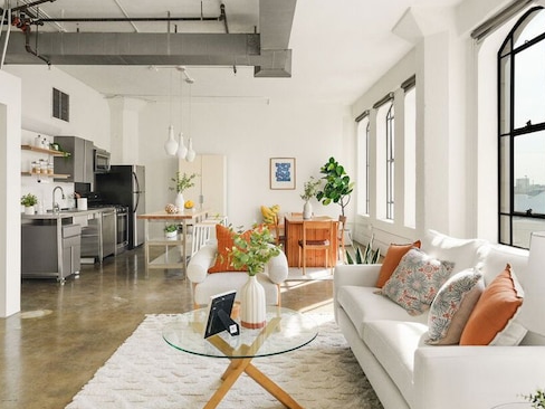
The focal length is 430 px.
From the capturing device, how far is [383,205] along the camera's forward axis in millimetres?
8259

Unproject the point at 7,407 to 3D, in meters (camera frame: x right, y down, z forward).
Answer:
(-1.56, 1.19, 2.48)

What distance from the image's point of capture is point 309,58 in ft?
20.6

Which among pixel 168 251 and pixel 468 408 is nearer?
pixel 468 408

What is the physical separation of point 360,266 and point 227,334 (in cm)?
158

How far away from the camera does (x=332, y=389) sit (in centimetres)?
270

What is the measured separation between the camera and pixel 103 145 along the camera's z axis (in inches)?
340

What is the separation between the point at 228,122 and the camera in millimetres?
9643

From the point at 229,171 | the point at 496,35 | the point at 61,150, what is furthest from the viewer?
the point at 229,171

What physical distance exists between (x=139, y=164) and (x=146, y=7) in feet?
17.4

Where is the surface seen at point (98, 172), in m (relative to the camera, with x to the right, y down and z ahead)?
(-3.37, -0.62, 8.17)

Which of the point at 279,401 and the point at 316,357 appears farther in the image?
the point at 316,357

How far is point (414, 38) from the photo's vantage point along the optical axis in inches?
188

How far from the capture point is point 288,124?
9.73 meters

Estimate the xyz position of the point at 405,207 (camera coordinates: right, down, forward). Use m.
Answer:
(2.06, 0.04, 6.62)

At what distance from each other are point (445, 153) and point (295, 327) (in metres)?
2.96

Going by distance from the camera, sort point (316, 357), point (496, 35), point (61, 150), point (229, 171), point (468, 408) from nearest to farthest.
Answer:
1. point (468, 408)
2. point (316, 357)
3. point (496, 35)
4. point (61, 150)
5. point (229, 171)

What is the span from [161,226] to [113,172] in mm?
1690

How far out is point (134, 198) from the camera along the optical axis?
28.5 feet

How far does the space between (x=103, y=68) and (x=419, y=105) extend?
4963 millimetres

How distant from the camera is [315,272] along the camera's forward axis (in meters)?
6.34

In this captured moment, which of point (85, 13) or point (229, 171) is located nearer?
point (85, 13)

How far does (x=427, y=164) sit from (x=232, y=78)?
13.7ft
